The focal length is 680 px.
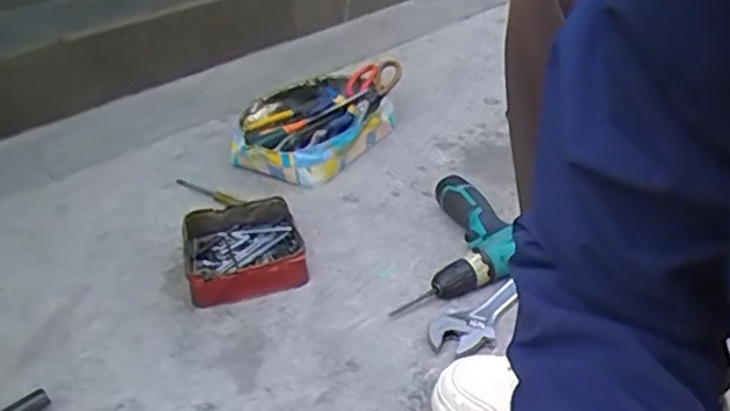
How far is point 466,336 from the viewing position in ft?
2.560

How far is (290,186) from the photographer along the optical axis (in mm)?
1057

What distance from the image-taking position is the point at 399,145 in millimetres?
1157

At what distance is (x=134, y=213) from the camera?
1.060 metres

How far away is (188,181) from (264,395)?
19.67 inches

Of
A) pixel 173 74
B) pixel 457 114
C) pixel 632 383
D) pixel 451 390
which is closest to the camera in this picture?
pixel 632 383

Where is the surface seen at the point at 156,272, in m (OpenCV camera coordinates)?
(-0.282, 0.090, 0.913)

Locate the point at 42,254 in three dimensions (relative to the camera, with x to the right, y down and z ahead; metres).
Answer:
(-0.475, 0.073, 0.996)

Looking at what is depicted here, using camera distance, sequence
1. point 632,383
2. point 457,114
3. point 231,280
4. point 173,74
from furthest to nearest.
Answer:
1. point 173,74
2. point 457,114
3. point 231,280
4. point 632,383

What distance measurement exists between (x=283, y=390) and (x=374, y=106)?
0.578 meters

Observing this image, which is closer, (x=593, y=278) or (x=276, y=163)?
(x=593, y=278)

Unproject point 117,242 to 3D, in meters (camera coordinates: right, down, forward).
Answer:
(-0.363, 0.054, 0.996)

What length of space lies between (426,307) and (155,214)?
1.529 feet

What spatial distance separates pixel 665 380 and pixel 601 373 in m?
0.028

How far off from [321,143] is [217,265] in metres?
0.273

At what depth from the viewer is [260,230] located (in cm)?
95.0

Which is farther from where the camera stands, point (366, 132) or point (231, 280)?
point (366, 132)

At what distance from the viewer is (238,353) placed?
0.788 m

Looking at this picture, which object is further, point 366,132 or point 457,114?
point 457,114

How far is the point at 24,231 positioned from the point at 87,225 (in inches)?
4.30

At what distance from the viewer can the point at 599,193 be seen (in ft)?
1.022

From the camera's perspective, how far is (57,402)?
0.741 meters

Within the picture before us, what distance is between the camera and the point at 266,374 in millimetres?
756
